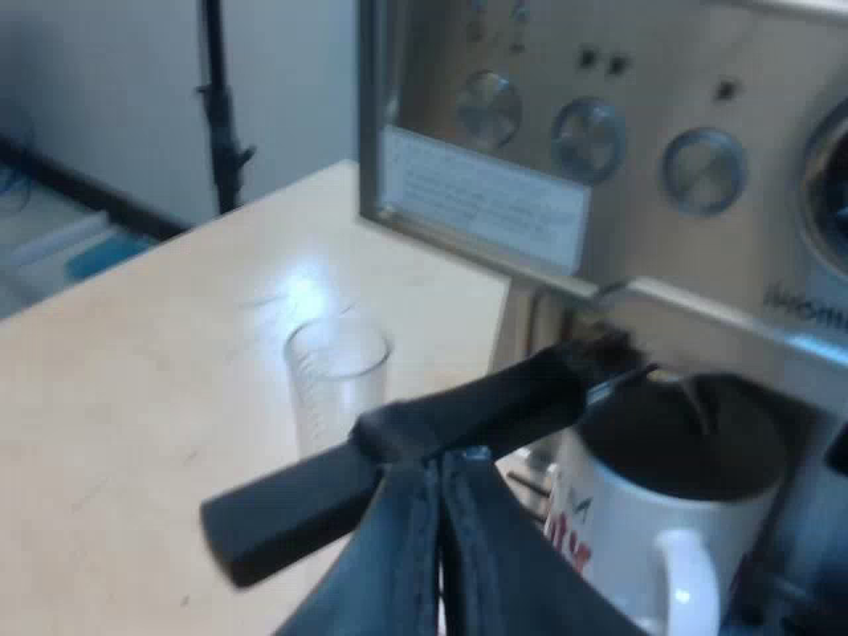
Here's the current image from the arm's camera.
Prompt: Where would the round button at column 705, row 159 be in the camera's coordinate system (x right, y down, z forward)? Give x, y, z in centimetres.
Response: (6.3, -4.1, 19.1)

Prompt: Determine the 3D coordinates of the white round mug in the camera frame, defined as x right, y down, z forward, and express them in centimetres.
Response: (7.8, 7.2, 28.3)

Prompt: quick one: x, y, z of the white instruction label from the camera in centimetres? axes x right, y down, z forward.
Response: (2.0, -3.6, 22.9)

